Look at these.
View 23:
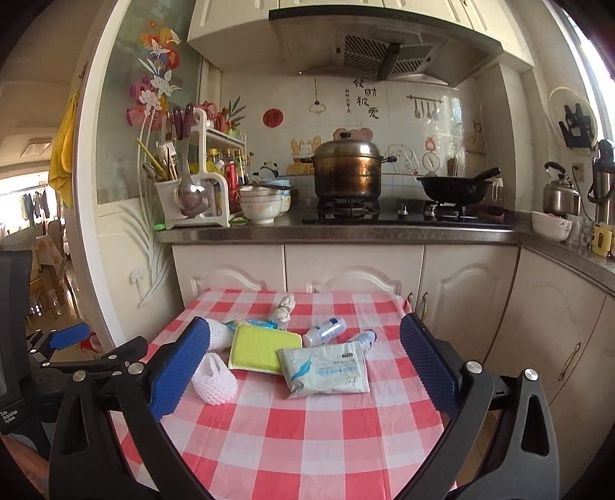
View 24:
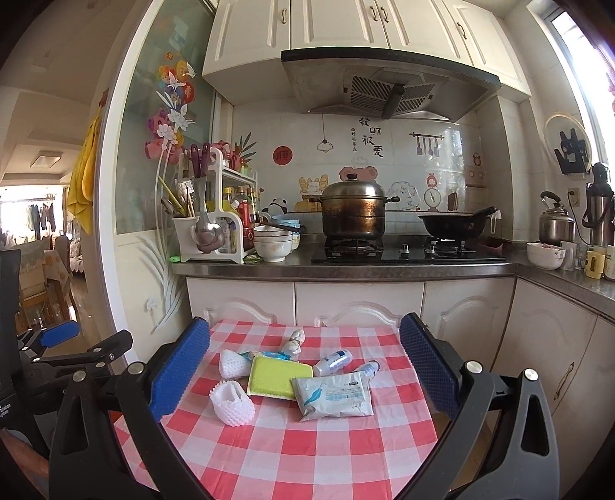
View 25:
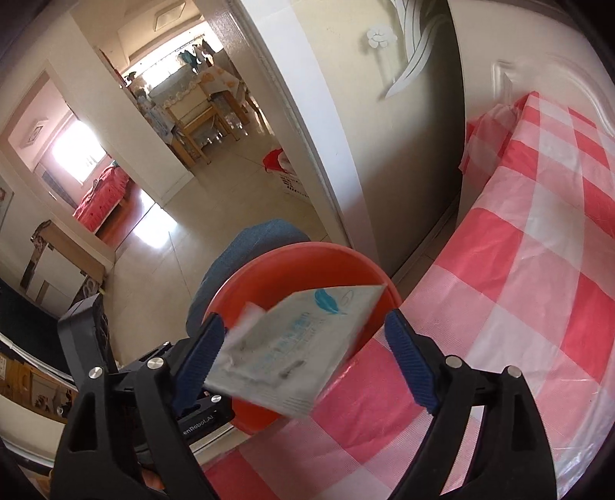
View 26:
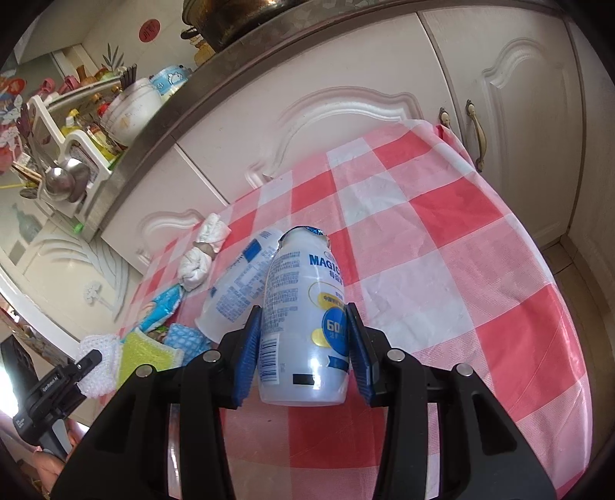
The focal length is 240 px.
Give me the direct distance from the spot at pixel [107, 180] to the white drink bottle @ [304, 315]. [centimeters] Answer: Measured point to point, the spot at pixel [107, 180] and the white drink bottle @ [304, 315] are 48.1 centimetres apart.
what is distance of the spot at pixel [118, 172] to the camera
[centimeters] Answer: The spot at pixel [118, 172] has a depth from the camera of 31.4 centimetres.
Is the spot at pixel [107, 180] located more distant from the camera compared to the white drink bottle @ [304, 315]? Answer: Yep.
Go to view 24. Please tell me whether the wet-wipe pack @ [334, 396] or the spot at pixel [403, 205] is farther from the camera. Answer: Comparing how far the wet-wipe pack @ [334, 396] and the spot at pixel [403, 205] are from the camera, the farther is the spot at pixel [403, 205].
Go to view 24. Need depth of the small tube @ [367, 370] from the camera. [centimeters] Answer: The z-distance from the camera to the small tube @ [367, 370] is 43.2 centimetres.
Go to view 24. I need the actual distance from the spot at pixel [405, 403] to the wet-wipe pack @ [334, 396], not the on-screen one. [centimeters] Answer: The real-world distance between the spot at pixel [405, 403] and the wet-wipe pack @ [334, 396] is approximately 14.6 centimetres.
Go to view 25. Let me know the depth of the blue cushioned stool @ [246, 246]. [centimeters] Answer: The blue cushioned stool @ [246, 246] sits 34.5 centimetres from the camera.
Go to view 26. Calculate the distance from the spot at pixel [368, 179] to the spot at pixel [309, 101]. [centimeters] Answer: The 3D distance between the spot at pixel [368, 179] and the spot at pixel [309, 101] comes to 15.0 centimetres.
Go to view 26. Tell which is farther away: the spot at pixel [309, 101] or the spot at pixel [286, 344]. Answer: Of the pair the spot at pixel [309, 101] and the spot at pixel [286, 344], the one farther out is the spot at pixel [309, 101].
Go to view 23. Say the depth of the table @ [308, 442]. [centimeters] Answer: Relative to the camera, the table @ [308, 442] sits at a depth of 24.4 centimetres.
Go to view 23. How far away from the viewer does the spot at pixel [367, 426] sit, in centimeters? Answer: The spot at pixel [367, 426] is at a depth of 26.2 centimetres.
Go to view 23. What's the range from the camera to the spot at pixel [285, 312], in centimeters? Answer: From the lens, the spot at pixel [285, 312] is about 52.8 centimetres away.
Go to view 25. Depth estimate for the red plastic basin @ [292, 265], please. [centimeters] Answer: The estimated depth of the red plastic basin @ [292, 265] from the camera is 28.1 centimetres.
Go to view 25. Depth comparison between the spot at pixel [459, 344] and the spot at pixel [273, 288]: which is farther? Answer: Between the spot at pixel [459, 344] and the spot at pixel [273, 288], the one lying at greater depth is the spot at pixel [273, 288].
